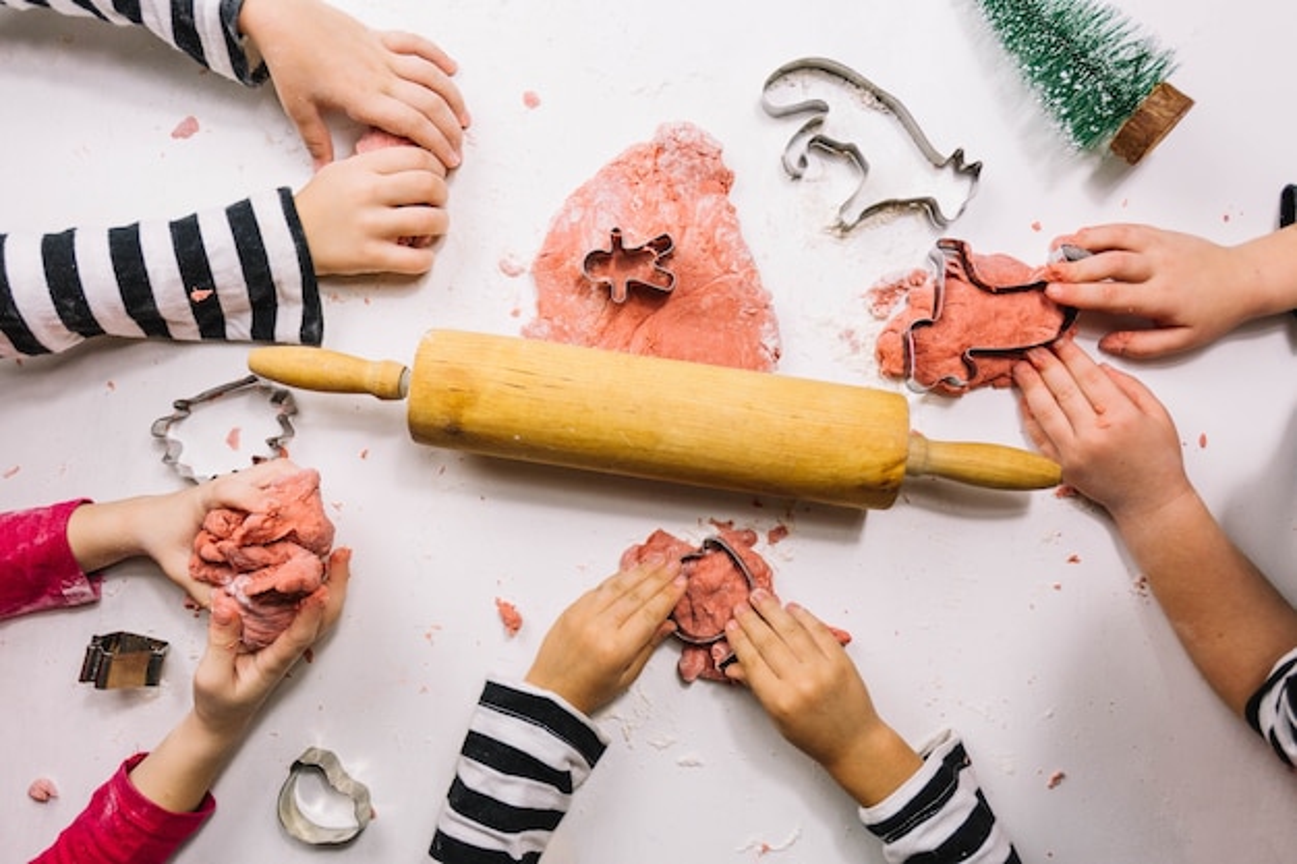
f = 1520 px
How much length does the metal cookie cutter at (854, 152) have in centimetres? ~13.1 cm
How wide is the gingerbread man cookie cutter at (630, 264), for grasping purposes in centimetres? ~3.9 cm
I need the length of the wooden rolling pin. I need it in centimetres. ~41.5 cm
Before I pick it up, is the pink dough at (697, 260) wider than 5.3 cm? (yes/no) Yes
